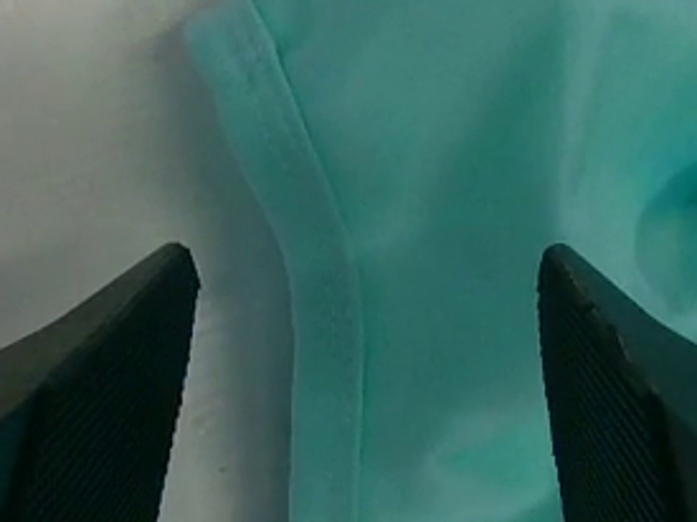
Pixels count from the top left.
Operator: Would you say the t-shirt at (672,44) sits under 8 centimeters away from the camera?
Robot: No
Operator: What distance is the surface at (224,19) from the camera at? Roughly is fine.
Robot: 18 centimeters
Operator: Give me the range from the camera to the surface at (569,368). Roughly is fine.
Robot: 13 centimeters
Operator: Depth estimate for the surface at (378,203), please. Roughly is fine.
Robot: 18 centimeters
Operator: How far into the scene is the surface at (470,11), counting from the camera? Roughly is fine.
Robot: 17 centimeters
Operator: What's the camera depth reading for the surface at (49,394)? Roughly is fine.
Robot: 9 centimeters
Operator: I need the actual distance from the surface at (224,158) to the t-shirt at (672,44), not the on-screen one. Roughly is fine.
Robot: 9 centimeters
